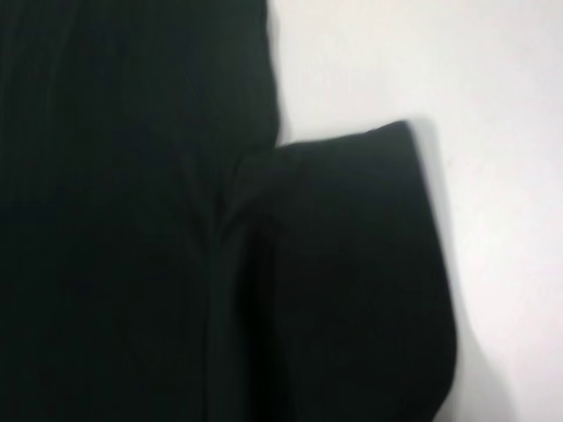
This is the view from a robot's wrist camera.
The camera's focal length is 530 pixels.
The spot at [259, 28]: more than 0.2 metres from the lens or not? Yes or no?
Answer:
Yes.
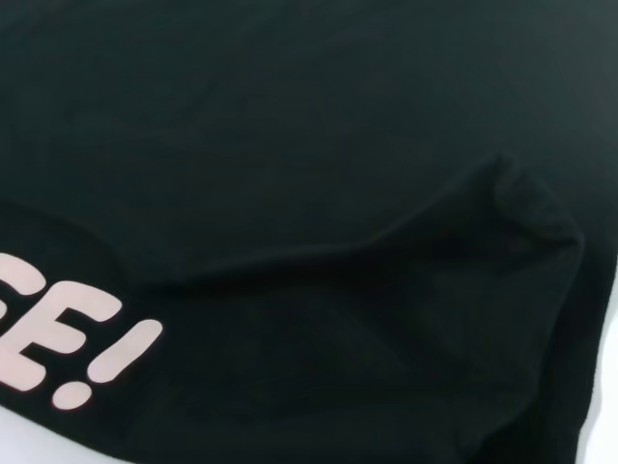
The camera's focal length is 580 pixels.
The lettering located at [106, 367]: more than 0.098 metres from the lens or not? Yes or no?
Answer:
Yes.
